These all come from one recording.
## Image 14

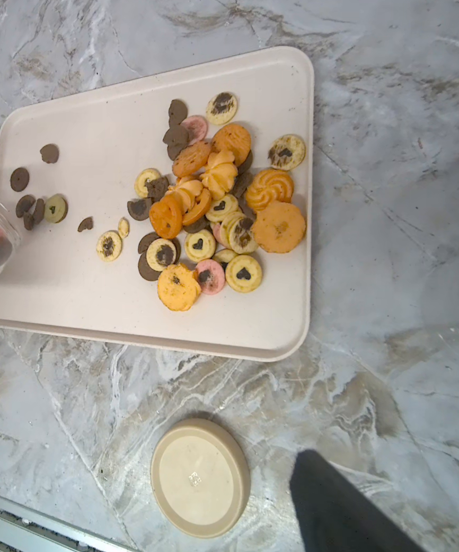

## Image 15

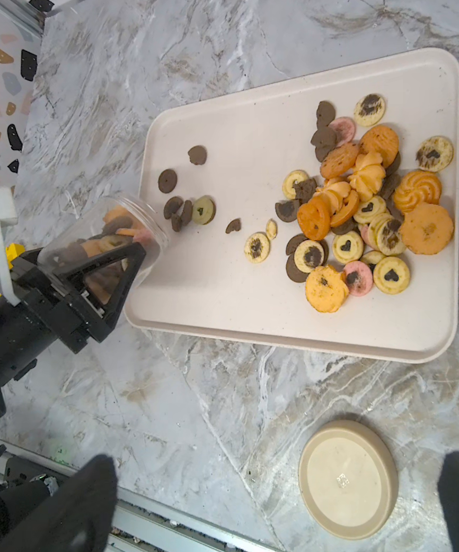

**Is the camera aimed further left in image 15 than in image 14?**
yes

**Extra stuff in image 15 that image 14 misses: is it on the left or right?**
left

